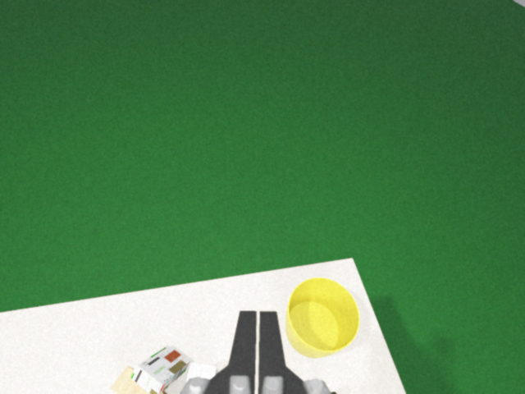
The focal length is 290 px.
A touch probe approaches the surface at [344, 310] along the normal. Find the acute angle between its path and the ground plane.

4 degrees

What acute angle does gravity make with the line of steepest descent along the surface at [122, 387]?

90 degrees

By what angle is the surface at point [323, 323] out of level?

0 degrees

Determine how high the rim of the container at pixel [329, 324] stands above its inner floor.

9.0 centimeters

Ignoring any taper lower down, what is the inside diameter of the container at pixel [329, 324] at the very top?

9.8 centimeters

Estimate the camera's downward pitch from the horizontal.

53 degrees

